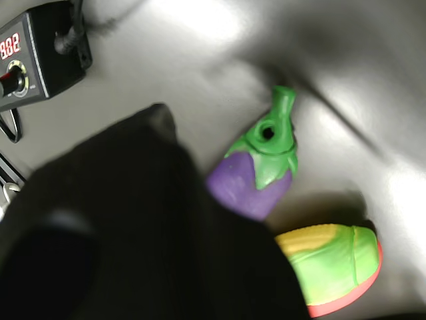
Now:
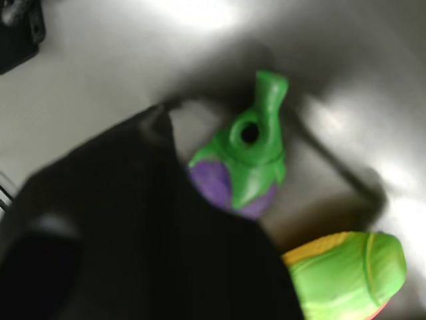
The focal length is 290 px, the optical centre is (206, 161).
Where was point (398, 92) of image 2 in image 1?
[378, 89]
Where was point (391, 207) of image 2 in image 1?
[380, 186]
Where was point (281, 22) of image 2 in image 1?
[284, 36]
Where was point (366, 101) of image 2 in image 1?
[352, 96]
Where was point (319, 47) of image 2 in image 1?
[313, 55]
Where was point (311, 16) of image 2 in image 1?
[307, 31]
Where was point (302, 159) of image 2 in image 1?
[303, 143]
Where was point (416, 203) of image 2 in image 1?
[402, 183]
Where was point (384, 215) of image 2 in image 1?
[374, 194]
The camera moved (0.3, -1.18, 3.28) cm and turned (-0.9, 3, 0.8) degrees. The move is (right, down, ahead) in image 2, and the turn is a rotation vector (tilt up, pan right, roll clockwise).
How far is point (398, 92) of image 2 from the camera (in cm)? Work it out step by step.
Match in image 1: (378, 89)
Lens distortion: too large to triangulate
Depth ≈ 9.1 cm
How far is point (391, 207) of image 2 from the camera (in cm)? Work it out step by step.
Match in image 1: (380, 186)
Lens distortion: too large to triangulate
Depth ≈ 11.8 cm
